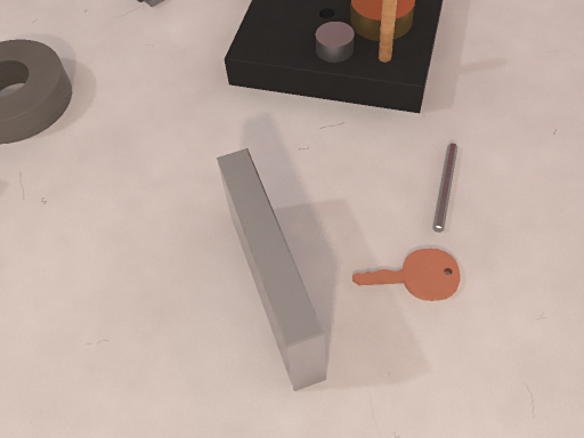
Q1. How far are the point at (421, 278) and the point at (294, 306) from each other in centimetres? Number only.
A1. 8.4

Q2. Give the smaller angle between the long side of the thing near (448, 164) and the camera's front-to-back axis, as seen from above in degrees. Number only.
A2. 21

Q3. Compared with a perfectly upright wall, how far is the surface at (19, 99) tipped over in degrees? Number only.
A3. 90

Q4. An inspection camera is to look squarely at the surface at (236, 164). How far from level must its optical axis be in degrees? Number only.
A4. 90

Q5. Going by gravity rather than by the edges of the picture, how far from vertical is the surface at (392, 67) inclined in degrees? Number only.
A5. 90

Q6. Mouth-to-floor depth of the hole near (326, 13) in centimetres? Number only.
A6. 0.5

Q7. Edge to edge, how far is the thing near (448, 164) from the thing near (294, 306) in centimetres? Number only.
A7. 7.9

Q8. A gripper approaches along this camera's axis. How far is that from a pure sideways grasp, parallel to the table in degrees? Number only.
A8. 56

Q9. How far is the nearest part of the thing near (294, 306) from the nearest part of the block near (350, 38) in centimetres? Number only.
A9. 8.7

